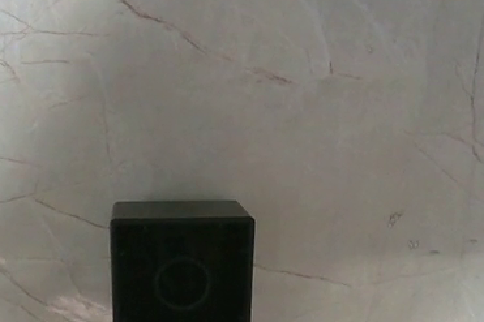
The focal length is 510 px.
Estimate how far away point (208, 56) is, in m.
0.125
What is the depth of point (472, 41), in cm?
13.1
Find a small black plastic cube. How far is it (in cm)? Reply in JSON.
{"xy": [183, 253], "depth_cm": 11.7}
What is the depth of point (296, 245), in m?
0.140
